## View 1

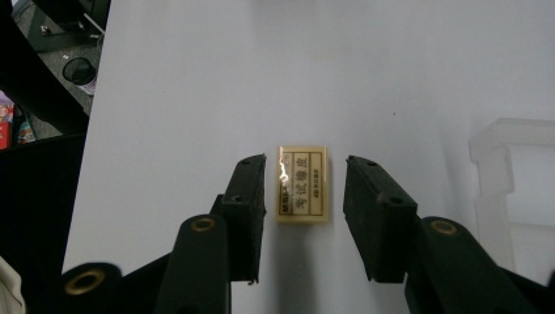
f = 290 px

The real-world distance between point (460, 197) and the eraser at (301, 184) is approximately 7.1cm.
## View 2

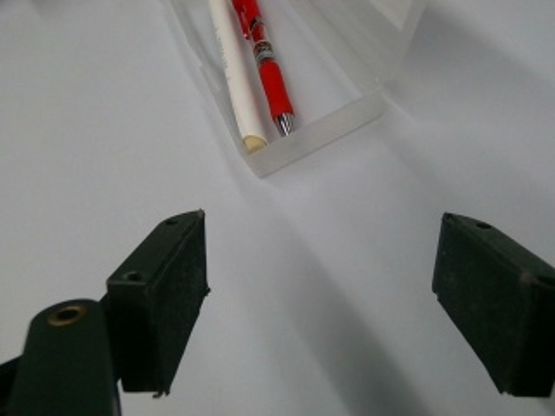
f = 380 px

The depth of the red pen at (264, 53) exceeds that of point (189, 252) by 12.1cm.
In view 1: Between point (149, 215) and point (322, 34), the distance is 13.3cm.
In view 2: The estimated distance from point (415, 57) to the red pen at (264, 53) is 8.1cm.
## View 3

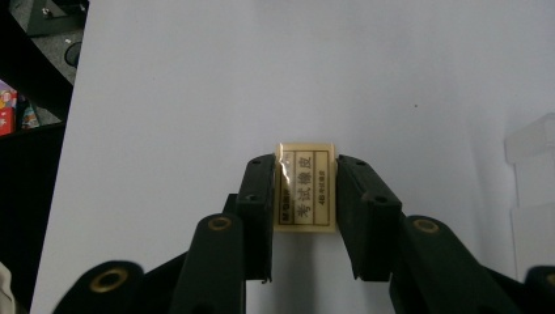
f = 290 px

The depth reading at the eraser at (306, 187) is 8.7cm.
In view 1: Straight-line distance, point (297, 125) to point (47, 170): 28.5cm.
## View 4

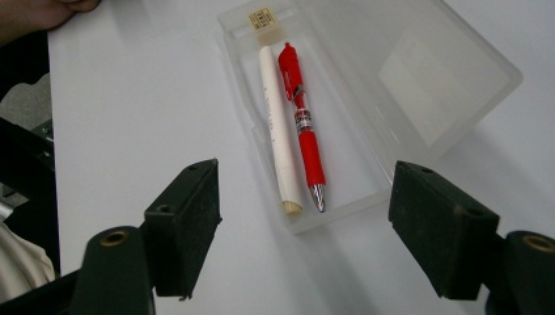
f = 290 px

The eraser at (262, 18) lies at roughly 25.4cm from the camera.
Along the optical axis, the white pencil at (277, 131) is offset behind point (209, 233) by 10.5cm.
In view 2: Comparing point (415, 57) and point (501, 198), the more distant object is point (415, 57).
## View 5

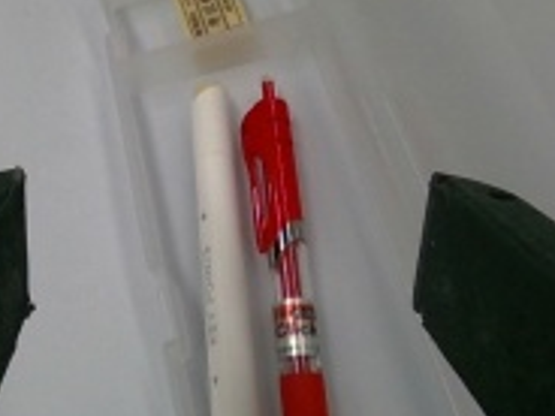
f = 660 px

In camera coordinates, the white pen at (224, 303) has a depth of 18.4cm.
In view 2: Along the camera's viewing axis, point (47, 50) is 30.0cm out.
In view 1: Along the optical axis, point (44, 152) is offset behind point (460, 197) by 19.7cm.
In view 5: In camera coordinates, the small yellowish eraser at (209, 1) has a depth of 22.7cm.
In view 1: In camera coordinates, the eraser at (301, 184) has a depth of 12.1cm.
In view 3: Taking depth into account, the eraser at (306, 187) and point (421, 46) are 9.3cm apart.
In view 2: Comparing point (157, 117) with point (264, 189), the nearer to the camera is point (264, 189).
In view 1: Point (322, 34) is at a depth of 16.1cm.
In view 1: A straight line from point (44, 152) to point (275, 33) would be 31.6cm long.
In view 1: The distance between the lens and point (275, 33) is 16.4cm.
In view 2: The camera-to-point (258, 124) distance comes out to 18.9cm.
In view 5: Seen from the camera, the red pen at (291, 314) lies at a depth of 18.3cm.
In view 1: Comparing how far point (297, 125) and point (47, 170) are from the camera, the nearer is point (297, 125).
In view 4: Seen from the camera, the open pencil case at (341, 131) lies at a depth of 19.9cm.
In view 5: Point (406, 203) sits 20.9cm from the camera.
